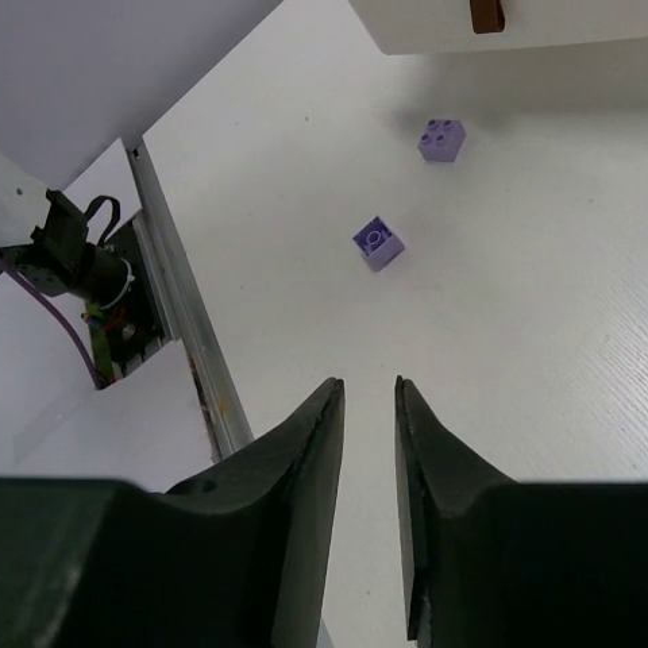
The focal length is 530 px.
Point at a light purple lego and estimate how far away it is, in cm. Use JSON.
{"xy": [440, 142], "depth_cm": 46.8}
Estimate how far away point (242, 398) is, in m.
0.491
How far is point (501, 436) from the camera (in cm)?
36.7
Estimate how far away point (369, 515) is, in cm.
39.0
